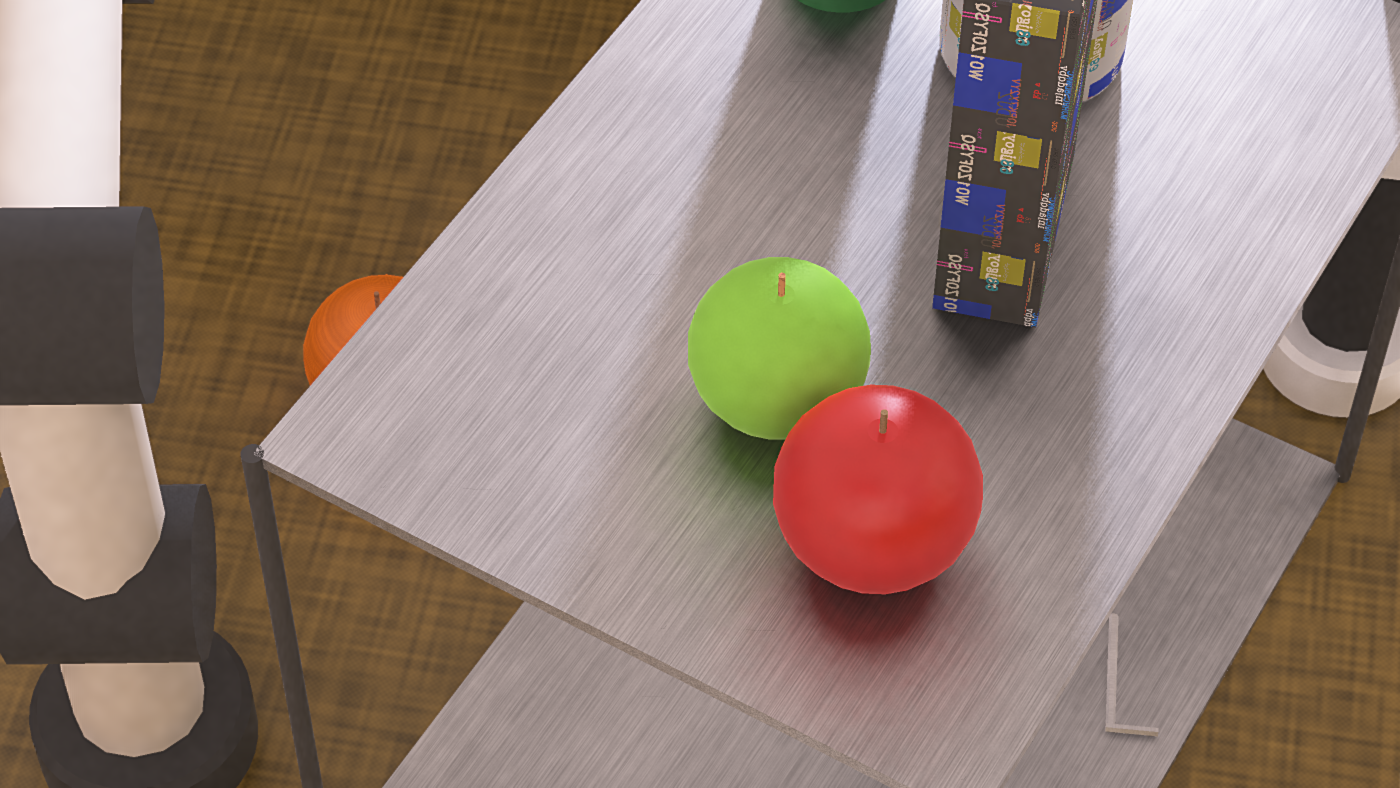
the hex key located at x=1112, y=687 depth (metres): 1.40
point x=1103, y=592 distance to camera (metres): 1.08
estimated depth of point x=882, y=194 (metres): 1.19
